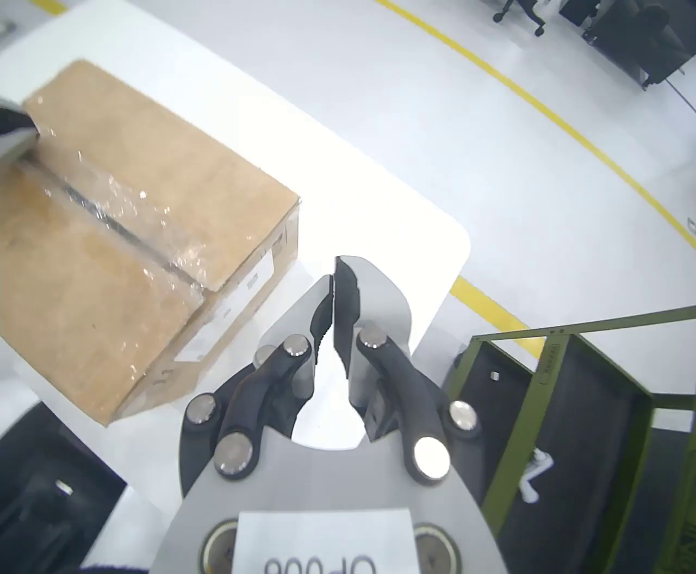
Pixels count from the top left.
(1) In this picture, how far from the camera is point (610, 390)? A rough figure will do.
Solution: 64 cm
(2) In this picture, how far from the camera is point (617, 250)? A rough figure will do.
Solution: 136 cm
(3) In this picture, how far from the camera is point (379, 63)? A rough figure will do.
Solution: 142 cm
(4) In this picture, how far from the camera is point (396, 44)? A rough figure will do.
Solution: 149 cm
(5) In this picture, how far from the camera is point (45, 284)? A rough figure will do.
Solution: 20 cm
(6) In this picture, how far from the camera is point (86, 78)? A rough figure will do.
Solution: 26 cm
